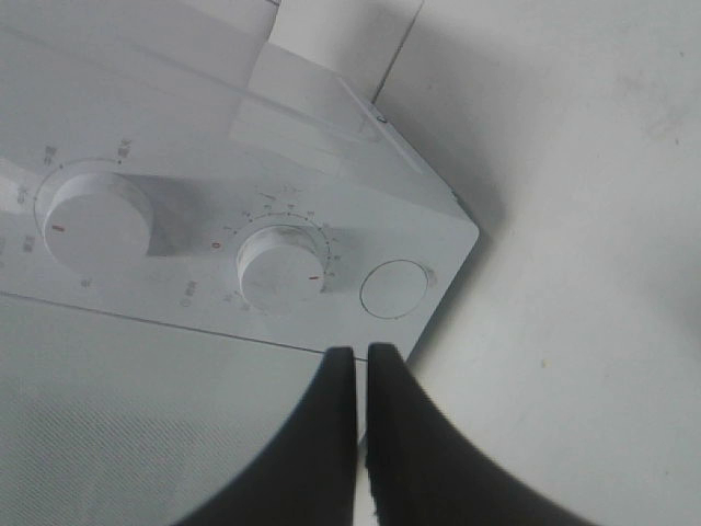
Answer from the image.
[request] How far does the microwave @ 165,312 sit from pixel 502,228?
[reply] 17.1 centimeters.
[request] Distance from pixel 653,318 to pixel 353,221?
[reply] 12.3 centimeters.
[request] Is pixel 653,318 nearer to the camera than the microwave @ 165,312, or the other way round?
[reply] Pixel 653,318.
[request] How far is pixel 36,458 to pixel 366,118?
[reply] 28.1 centimeters.
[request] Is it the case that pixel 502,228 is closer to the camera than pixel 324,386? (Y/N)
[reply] N.
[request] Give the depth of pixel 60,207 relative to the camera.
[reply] 20.0 centimeters.
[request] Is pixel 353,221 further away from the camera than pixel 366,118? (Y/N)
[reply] N.
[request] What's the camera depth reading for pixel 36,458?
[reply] 27.5 centimeters.
